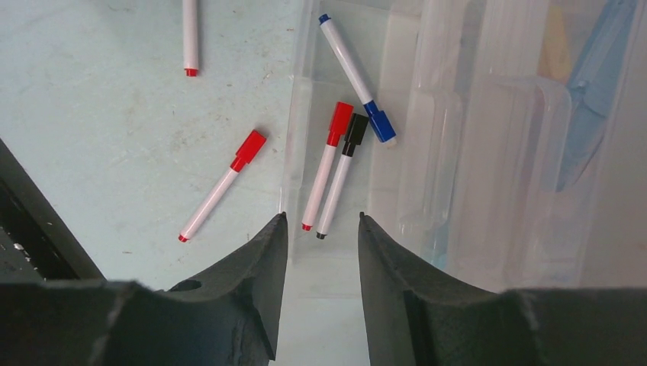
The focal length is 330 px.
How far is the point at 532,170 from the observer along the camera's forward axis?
12.9 cm

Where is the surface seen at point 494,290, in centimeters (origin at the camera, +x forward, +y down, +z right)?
(15.5, 5.1, 8.0)

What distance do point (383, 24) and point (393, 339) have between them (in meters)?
0.251

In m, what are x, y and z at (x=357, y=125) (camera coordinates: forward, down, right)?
(0.256, -0.045, 0.024)

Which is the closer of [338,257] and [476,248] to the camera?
[476,248]

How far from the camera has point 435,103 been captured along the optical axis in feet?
0.643

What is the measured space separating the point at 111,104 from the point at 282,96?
0.125 meters

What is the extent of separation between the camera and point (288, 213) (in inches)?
10.98

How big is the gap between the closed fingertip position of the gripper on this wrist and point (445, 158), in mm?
84

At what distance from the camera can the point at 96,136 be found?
9.45 inches

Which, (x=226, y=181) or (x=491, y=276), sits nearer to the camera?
(x=491, y=276)

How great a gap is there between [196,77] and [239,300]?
0.725 ft

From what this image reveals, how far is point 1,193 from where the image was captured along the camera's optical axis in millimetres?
239

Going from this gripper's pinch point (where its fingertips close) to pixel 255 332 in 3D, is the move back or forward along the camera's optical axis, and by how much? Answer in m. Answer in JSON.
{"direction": "back", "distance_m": 0.072}

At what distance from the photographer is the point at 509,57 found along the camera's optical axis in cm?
13.9

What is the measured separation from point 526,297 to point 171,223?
272 mm

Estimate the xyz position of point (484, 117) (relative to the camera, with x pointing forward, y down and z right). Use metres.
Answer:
(0.146, -0.029, 0.070)

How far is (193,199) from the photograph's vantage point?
26.2cm

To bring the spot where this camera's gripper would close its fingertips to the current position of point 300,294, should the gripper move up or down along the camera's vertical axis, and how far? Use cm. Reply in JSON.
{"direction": "down", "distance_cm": 8.4}

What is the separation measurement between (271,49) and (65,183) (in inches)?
7.23

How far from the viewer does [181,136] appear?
0.251m

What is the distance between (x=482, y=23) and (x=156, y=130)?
8.84 inches

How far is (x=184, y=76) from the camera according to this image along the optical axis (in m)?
0.243

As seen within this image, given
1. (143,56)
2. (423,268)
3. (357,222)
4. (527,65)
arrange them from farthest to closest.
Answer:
(357,222) > (143,56) > (527,65) > (423,268)

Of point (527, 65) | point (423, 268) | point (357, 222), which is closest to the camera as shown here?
point (423, 268)

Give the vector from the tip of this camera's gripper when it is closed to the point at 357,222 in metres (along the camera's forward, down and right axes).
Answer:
(0.142, 0.018, 0.029)
